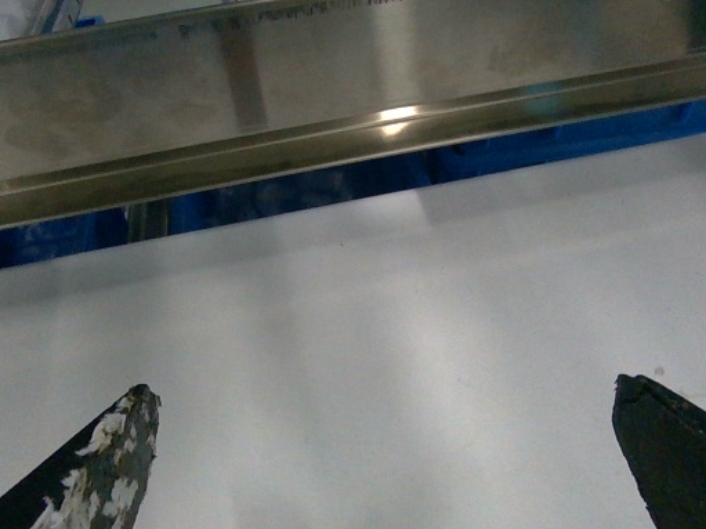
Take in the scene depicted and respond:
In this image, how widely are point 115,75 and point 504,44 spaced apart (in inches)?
7.33

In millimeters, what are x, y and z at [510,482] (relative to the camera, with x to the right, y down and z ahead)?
(83, 115, 294)

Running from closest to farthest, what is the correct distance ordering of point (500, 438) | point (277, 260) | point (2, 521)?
point (2, 521) → point (500, 438) → point (277, 260)

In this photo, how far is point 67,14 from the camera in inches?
14.29

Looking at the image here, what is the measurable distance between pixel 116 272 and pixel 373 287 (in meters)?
0.173

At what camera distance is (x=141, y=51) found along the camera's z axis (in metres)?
0.240

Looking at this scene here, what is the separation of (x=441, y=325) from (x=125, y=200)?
0.197m

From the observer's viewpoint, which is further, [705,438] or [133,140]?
[133,140]

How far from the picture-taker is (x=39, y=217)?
287 millimetres

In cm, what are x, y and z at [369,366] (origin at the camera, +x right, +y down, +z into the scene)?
(1.0, 6.1, 33.3)

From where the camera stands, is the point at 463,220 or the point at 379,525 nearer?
the point at 379,525

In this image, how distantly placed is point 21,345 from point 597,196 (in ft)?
1.317

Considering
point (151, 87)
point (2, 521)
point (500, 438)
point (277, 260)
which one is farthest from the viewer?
point (277, 260)

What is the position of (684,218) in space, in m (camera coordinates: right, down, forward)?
(0.233, -0.032, 0.397)

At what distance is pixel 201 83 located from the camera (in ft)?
0.849

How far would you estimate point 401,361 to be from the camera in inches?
13.19

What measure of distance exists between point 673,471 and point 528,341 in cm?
26.2

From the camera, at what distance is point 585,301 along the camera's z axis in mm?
359

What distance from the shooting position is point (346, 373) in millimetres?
331

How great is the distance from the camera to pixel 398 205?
1.322ft

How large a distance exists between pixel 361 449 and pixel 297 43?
21.0 centimetres

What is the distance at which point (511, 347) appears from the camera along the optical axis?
340mm

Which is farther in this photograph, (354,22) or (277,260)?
(277,260)
